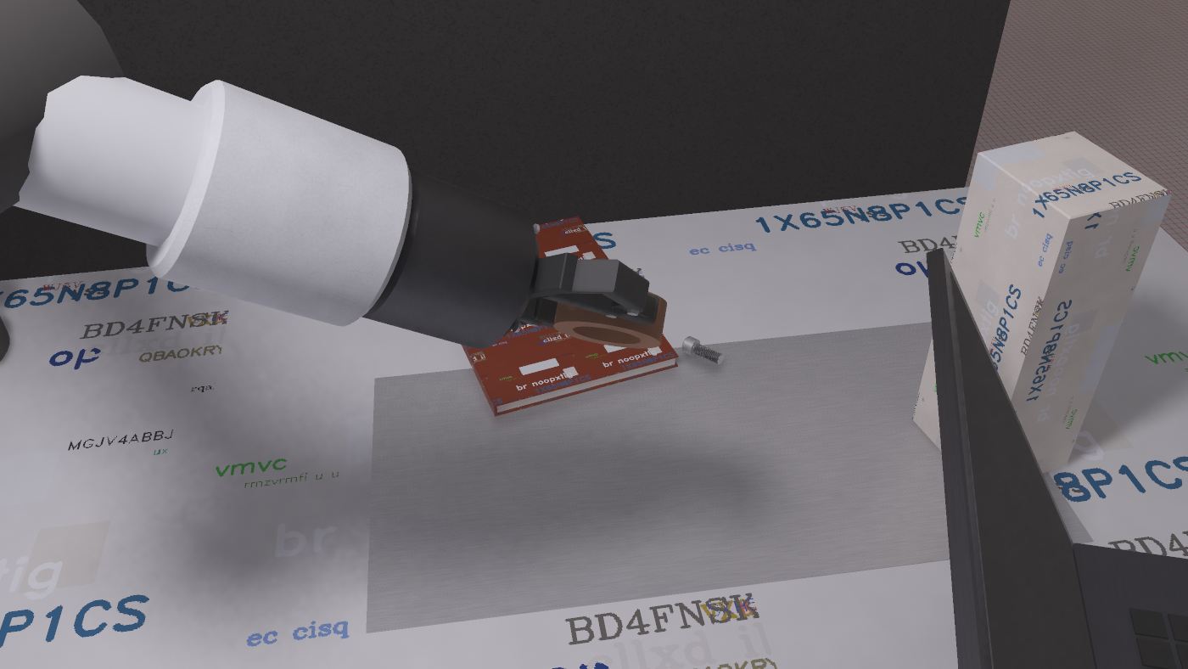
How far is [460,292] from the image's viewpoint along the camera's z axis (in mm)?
404

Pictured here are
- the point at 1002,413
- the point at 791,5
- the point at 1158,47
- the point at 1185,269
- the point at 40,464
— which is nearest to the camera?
the point at 1002,413

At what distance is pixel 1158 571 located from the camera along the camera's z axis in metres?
0.567

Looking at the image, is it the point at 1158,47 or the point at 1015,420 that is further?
the point at 1158,47

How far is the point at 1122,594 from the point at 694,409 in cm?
27.0

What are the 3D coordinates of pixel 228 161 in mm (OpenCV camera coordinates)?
(-122, -57, 344)

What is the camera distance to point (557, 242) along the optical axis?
82.9 centimetres

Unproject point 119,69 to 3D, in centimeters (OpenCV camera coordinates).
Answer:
(-15.9, -8.9, 34.7)

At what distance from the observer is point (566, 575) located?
583 millimetres

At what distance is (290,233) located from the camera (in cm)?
35.9

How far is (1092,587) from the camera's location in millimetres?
559

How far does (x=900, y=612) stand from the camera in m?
0.562

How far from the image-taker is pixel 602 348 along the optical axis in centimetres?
72.4

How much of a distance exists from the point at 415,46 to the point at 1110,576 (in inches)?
29.36

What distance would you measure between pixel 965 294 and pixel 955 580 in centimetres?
29.0

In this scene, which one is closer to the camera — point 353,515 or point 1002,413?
point 1002,413

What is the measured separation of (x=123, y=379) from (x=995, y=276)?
1.878 feet
